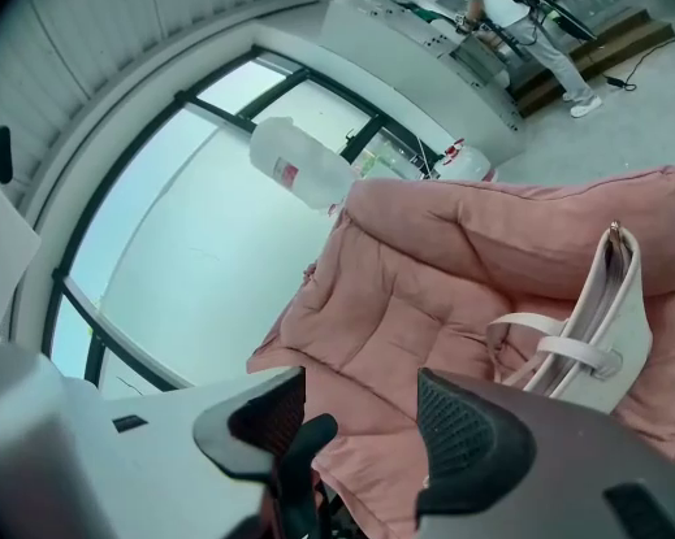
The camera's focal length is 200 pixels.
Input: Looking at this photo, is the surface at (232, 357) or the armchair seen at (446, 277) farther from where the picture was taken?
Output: That would be the surface at (232, 357).
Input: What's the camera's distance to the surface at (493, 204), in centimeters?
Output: I'd say 29.3 cm.
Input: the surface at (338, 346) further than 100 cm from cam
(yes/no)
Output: No
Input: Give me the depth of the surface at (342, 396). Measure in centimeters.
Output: The depth is 39.1 cm.
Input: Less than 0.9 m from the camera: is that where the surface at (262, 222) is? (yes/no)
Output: No
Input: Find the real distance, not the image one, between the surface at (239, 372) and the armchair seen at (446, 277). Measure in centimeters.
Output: About 130.5 cm, straight-line.
